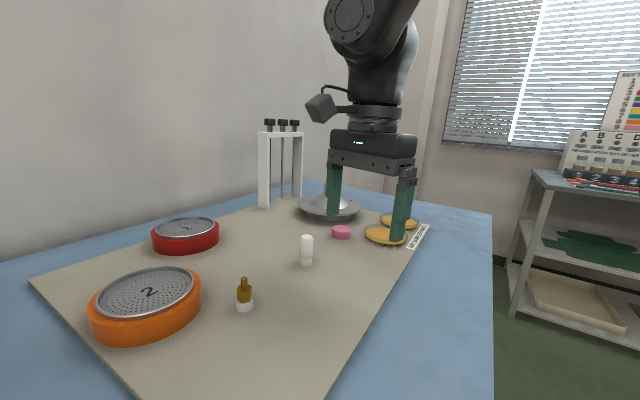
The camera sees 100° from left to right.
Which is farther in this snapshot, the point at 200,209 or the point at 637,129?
the point at 637,129

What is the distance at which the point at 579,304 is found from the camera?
153.7cm

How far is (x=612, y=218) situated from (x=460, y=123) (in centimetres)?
108.1

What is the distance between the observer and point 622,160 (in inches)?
54.08

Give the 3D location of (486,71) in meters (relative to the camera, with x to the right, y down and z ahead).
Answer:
(1.097, -0.847, 1.784)

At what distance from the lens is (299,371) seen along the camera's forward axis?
0.258m

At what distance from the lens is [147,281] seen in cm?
33.6

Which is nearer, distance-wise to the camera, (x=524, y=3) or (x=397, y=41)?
(x=397, y=41)

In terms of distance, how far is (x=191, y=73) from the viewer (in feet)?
2.062

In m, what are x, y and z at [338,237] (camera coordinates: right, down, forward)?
(0.037, 0.075, 0.544)

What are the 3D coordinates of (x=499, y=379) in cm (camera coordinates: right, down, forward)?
(75.0, 75.0, 113.1)

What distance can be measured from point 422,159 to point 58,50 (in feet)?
7.003

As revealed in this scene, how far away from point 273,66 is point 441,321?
2.683 feet

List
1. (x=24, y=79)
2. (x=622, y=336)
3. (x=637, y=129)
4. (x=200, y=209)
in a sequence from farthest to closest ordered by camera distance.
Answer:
(x=637, y=129) → (x=622, y=336) → (x=200, y=209) → (x=24, y=79)

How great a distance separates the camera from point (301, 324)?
1.040 ft

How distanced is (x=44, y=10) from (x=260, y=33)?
0.480m

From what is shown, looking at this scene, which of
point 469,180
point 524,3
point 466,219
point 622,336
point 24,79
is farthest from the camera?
point 469,180

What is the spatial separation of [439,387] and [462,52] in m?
2.146

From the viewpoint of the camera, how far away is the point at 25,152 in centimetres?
42.7

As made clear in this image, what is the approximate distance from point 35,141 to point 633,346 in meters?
2.232

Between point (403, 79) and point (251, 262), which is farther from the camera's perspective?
point (251, 262)

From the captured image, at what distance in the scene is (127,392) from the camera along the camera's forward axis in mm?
238

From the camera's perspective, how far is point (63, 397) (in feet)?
0.757
